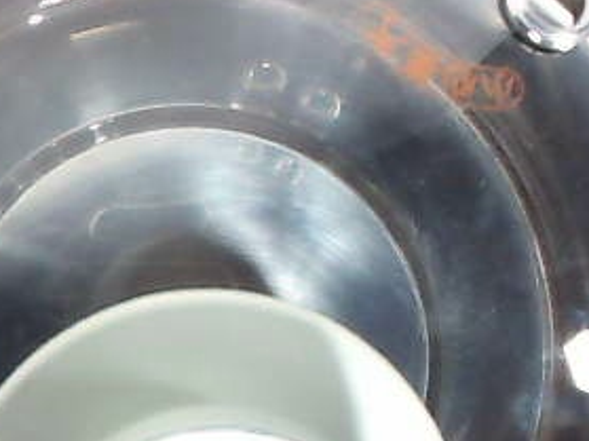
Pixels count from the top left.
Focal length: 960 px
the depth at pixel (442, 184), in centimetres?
24.8 centimetres
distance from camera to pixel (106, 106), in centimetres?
23.9 centimetres
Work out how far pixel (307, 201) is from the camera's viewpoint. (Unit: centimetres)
26.1 centimetres
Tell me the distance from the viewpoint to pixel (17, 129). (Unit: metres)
0.233 metres
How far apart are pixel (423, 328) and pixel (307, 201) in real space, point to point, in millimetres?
47 millimetres
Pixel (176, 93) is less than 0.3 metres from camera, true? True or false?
True
